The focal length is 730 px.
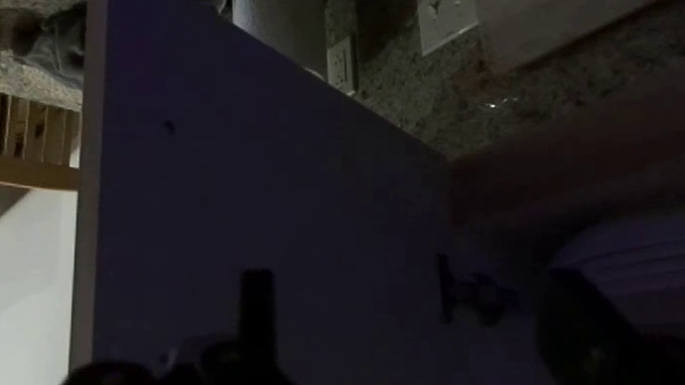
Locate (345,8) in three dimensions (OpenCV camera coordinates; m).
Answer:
(0.003, -0.320, 1.301)

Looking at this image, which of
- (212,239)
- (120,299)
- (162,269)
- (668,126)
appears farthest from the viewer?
(668,126)

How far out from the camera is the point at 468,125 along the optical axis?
3.438 ft

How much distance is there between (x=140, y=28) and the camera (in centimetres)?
38.6

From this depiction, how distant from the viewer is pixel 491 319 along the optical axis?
0.683m

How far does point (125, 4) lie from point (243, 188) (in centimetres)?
12.1

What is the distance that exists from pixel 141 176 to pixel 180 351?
91 mm

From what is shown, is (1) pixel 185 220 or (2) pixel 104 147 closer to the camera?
(2) pixel 104 147

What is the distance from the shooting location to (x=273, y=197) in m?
0.455

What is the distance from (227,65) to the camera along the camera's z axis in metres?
0.443

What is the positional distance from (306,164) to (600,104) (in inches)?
9.80

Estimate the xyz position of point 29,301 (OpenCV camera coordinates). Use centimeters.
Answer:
(-108.9, 37.7, 243.2)

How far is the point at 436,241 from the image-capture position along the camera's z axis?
0.643 metres

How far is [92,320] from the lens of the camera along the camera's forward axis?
318 millimetres

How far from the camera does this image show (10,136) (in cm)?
168.1

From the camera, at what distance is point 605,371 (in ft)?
0.450

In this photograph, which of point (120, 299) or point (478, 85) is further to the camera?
point (478, 85)

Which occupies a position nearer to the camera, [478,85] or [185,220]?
[185,220]

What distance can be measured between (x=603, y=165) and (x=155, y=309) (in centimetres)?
37.8

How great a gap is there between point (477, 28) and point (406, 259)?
0.566m

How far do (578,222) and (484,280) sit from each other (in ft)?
0.312

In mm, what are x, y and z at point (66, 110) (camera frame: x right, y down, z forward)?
(-711, -211, 1838)

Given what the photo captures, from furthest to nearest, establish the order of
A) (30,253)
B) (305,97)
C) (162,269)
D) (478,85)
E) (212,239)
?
(30,253) → (478,85) → (305,97) → (212,239) → (162,269)
